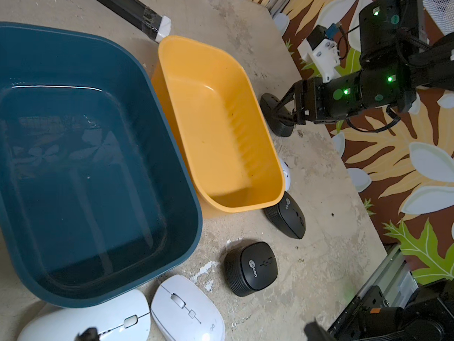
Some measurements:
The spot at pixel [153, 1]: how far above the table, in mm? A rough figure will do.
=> 0 millimetres.
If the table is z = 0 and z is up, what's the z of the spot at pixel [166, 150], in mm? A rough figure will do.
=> 58 millimetres.
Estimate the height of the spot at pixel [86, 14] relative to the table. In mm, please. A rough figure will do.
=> 0 millimetres.
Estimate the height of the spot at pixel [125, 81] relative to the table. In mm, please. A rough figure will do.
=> 43 millimetres.
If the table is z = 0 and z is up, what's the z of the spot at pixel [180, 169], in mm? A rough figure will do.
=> 66 millimetres.
